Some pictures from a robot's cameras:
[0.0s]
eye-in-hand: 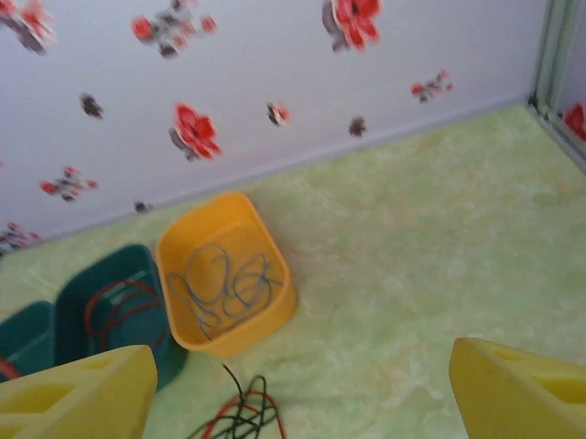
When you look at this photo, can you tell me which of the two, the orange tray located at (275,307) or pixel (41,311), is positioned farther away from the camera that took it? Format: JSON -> {"answer": "pixel (41,311)"}
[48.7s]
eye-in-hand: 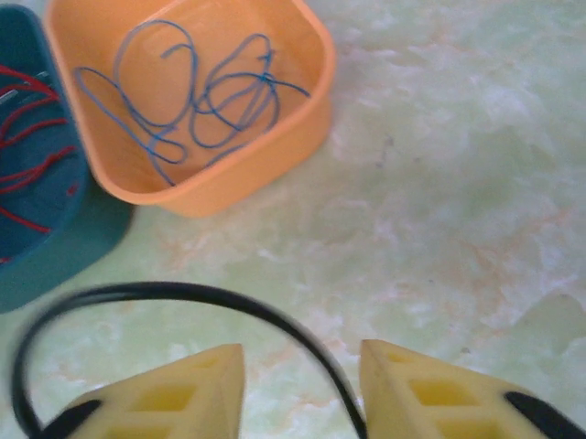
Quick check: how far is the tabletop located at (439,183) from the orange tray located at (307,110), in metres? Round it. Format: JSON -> {"answer_m": 0.10}
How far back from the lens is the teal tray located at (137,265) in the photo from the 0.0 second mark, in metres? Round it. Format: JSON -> {"answer_m": 0.59}
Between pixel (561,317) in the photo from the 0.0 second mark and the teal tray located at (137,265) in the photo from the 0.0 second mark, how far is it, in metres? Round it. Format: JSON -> {"answer_m": 0.59}
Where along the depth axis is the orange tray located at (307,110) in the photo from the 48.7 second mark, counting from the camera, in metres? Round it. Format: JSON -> {"answer_m": 0.19}
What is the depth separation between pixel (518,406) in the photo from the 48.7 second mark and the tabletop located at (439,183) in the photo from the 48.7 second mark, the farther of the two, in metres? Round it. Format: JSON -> {"answer_m": 0.17}
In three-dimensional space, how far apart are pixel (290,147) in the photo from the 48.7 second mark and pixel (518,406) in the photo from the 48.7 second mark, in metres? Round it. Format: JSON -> {"answer_m": 0.18}
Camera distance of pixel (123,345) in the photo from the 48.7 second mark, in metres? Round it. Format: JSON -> {"answer_m": 0.25}
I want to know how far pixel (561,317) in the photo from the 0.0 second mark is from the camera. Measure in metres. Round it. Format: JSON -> {"answer_m": 0.37}
